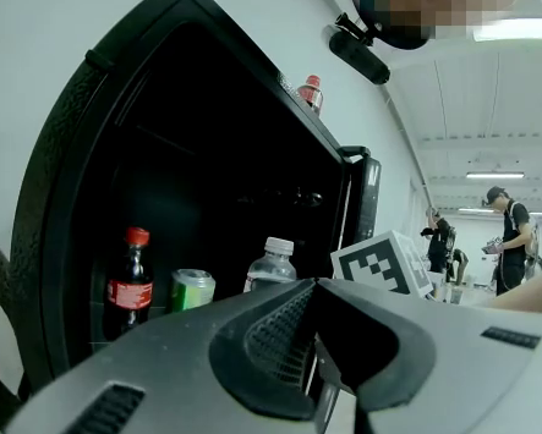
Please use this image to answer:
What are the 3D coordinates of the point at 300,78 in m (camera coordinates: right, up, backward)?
(0.148, 0.847, -0.934)

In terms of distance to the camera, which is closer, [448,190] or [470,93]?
[470,93]

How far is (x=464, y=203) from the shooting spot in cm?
375.0

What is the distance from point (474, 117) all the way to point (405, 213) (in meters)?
2.01

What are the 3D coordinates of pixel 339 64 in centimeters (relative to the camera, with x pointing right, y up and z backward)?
(51.8, 126.5, -113.6)

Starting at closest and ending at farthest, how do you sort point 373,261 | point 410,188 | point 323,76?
point 373,261
point 323,76
point 410,188

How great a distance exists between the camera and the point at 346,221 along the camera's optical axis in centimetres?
31.0

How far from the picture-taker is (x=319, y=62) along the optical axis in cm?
100.5

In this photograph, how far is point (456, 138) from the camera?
1.94 metres

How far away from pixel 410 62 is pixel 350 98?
2.843 ft

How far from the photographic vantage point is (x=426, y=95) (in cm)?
154.6

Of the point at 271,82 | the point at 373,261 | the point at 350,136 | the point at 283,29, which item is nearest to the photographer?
the point at 373,261

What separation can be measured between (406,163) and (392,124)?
1056mm

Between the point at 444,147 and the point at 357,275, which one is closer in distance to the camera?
the point at 357,275

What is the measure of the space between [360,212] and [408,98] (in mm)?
2725

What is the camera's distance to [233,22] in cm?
11.7

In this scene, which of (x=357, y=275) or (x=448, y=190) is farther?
(x=448, y=190)

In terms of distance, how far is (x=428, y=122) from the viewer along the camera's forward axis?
197.2 centimetres

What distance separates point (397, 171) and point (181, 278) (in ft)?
9.61

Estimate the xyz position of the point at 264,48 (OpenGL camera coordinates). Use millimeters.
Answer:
(-78, 884, -751)

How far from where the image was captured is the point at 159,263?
0.40 metres

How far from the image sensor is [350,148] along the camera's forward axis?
306mm

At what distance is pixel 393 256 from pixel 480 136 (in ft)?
12.35
